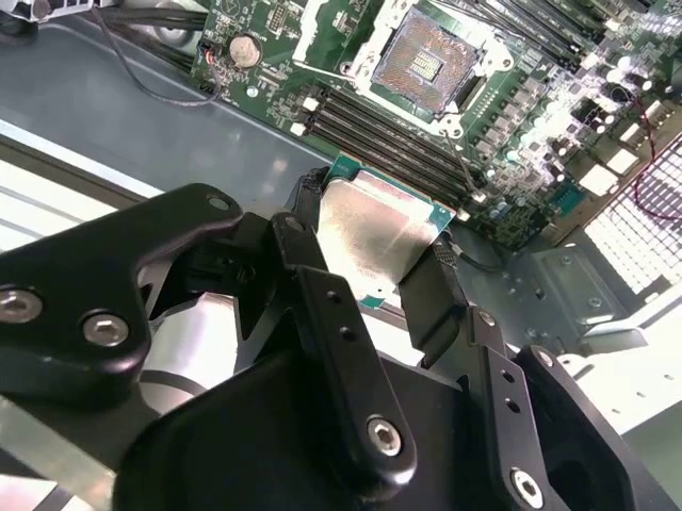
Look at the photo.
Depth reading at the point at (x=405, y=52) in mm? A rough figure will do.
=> 282 mm
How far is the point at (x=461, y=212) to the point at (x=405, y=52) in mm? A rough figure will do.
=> 128 mm
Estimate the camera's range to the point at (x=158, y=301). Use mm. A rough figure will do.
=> 100 mm
